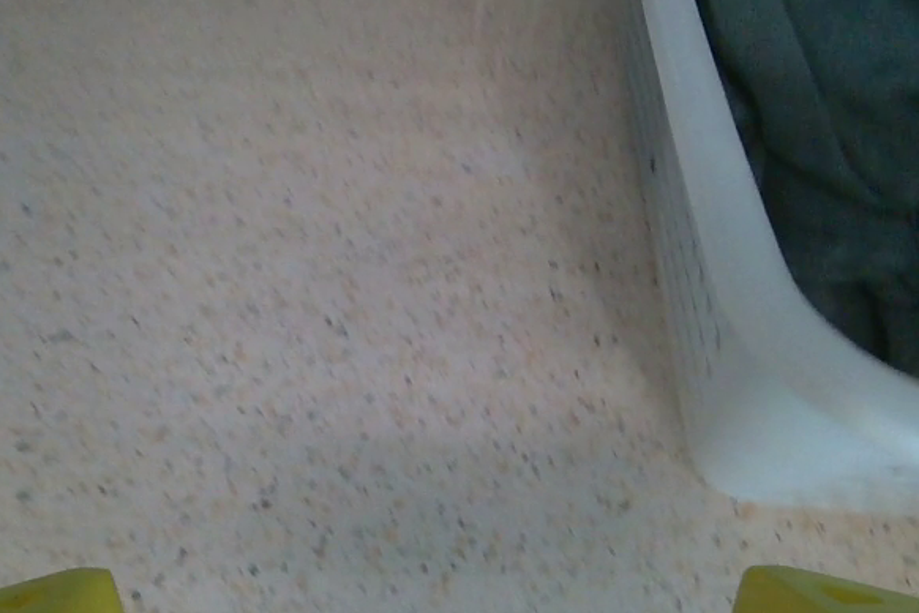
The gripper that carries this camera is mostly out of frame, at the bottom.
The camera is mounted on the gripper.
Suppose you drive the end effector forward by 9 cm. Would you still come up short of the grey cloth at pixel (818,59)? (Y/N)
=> Y
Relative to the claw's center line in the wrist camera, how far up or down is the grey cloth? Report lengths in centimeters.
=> Up 7.4 cm
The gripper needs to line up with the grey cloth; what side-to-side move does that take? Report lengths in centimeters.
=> Right 10.6 cm
